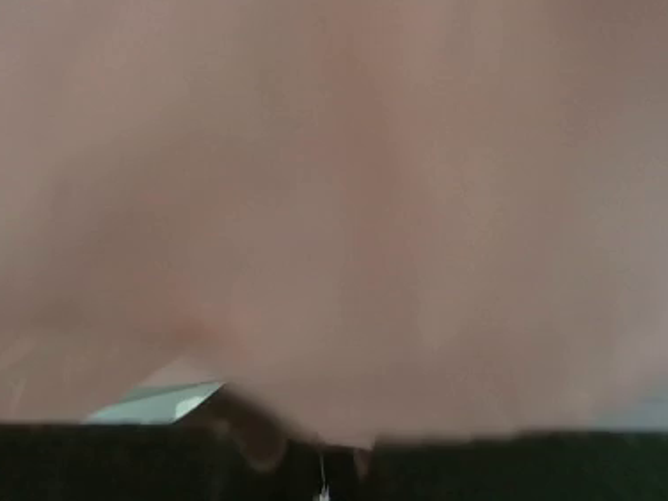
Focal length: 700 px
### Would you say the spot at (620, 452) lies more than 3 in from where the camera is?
no

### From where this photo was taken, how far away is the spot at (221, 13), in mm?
207 mm

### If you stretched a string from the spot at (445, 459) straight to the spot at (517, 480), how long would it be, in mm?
3 mm

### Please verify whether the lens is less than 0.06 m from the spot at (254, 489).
yes

